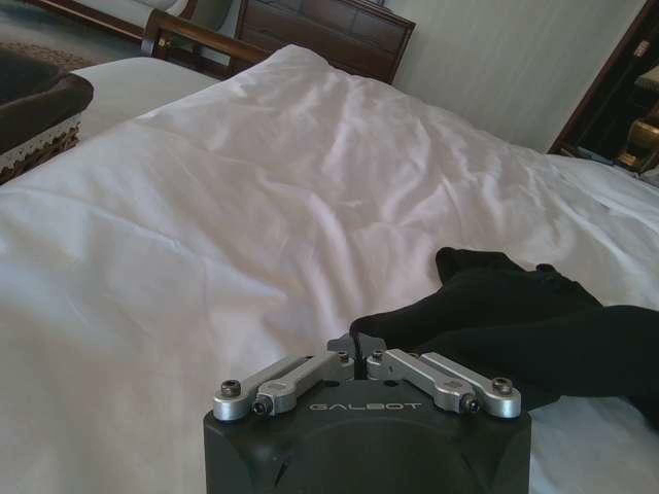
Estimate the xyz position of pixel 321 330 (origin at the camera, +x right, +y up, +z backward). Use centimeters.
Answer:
(-0.8, -6.1, -31.5)

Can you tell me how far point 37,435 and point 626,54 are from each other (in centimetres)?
395.7

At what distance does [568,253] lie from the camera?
65.2 centimetres

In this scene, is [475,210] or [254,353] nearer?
[254,353]

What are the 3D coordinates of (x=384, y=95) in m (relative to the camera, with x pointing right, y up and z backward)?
(0.168, 0.505, -1.296)

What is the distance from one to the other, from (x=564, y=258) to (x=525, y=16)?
316.7 centimetres

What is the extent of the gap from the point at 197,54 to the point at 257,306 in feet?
11.38

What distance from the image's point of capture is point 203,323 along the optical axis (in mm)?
270

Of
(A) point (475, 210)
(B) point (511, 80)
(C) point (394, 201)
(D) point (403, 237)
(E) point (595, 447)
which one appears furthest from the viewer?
(B) point (511, 80)

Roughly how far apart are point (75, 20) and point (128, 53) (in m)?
0.33

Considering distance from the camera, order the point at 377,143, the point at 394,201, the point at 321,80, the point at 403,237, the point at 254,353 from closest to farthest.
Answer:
the point at 254,353 < the point at 403,237 < the point at 394,201 < the point at 377,143 < the point at 321,80

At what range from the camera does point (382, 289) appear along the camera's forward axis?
394 mm

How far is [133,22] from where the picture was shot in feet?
8.36

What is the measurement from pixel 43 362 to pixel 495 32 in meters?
3.64

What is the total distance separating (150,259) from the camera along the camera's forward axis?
287 millimetres

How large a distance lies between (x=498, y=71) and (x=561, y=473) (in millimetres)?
3529

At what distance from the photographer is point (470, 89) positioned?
10.780 feet

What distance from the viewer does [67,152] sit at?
1.133 feet

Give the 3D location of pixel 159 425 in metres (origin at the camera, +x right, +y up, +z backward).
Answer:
(-0.089, -0.089, -0.207)

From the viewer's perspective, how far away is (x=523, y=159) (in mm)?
1384

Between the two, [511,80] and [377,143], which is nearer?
[377,143]

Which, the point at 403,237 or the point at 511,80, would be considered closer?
the point at 403,237

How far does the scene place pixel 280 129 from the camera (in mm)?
654
